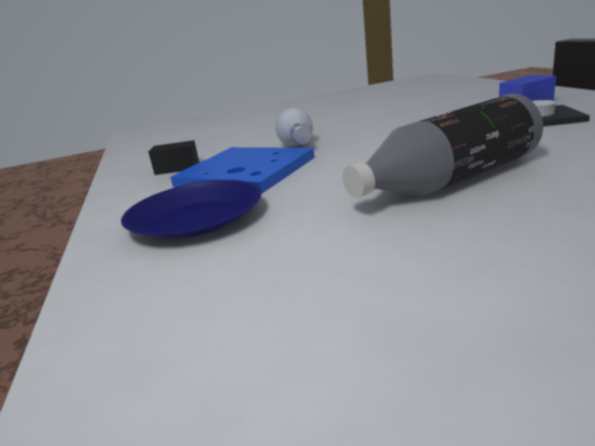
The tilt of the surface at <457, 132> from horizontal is 47 deg.
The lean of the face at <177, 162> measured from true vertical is 0 deg.
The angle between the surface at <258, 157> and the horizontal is 0 deg.
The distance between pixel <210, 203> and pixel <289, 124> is 20.9cm.
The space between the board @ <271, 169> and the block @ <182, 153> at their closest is 1.7cm.
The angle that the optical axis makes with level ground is 24 deg.
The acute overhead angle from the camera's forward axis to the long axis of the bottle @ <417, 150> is 62 deg.
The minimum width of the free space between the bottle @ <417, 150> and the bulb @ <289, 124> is 18.3cm.
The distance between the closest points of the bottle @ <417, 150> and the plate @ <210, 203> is 8.5cm.
